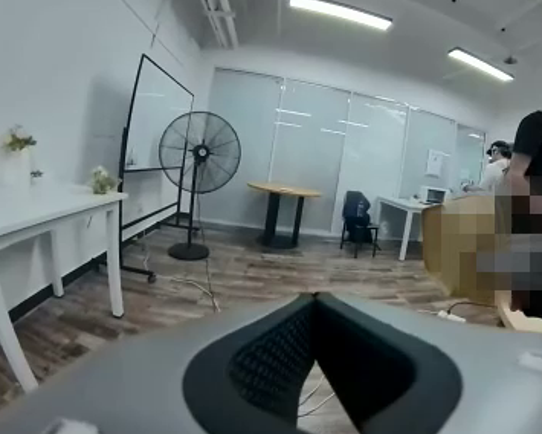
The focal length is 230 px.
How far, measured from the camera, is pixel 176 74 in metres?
2.600

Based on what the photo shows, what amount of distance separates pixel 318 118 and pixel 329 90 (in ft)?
1.670

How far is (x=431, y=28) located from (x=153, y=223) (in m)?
5.056

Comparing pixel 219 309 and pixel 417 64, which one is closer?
pixel 219 309

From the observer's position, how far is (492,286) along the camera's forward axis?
144 millimetres

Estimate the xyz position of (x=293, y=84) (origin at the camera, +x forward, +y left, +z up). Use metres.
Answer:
(3.268, -0.304, 2.083)

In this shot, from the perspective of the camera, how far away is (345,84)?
3256 millimetres

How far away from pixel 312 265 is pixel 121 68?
268.7cm

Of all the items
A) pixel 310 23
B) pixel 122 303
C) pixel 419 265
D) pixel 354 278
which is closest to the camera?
pixel 122 303

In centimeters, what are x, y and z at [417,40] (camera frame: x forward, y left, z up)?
(276.3, -245.4, 306.3)

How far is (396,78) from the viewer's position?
10.519 ft

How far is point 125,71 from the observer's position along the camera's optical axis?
1.688 m

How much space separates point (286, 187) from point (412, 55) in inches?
136.76

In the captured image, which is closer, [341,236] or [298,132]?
[298,132]

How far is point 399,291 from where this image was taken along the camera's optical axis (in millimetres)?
2053

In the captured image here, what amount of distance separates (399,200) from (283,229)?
1.937m

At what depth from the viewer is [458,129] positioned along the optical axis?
3.401 metres

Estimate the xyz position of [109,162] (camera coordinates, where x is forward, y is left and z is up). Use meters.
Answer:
(1.840, 1.425, 0.424)

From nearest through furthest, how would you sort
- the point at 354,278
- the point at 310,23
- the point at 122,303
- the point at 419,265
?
the point at 122,303 < the point at 354,278 < the point at 419,265 < the point at 310,23

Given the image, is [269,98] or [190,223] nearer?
[190,223]

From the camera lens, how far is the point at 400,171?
3573 millimetres

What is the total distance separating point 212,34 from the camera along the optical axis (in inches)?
121.22

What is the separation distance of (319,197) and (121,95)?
296.2 centimetres
